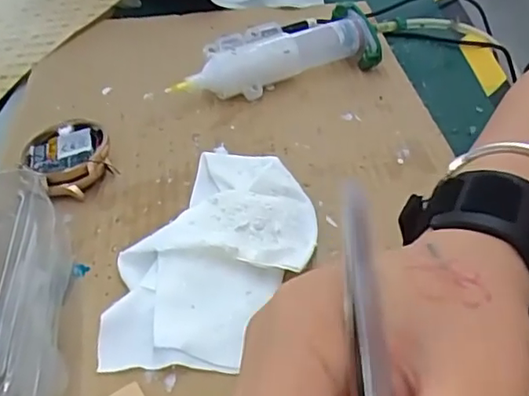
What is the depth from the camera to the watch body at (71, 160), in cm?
30.5
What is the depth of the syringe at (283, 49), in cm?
37.5
